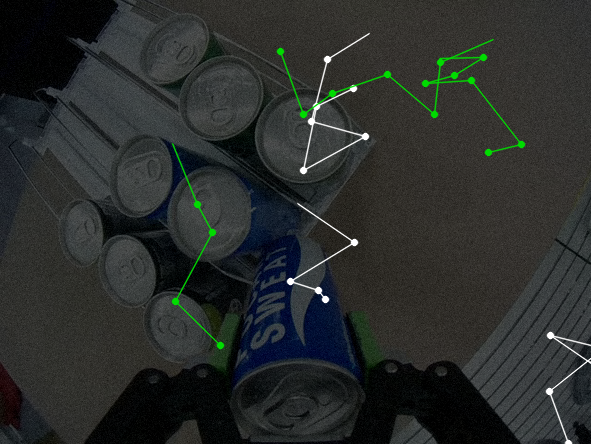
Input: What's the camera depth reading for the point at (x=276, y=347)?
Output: Approx. 107 millimeters.
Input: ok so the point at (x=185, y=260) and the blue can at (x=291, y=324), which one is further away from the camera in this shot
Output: The point at (x=185, y=260).
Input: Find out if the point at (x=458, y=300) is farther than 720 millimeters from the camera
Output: Nope.
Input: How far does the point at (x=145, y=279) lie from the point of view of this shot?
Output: Approx. 210 millimeters.
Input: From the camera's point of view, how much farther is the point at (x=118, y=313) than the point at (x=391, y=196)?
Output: Approx. 51 millimeters.
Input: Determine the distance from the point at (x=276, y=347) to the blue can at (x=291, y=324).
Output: Approx. 13 millimeters.
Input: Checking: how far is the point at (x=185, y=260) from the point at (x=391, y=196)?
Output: Approx. 194 millimeters.
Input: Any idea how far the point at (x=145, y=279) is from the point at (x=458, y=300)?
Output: Approx. 283 millimeters.
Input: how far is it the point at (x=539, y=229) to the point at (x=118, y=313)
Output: Approx. 489 millimeters.
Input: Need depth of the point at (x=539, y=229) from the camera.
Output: Approx. 284 millimeters.
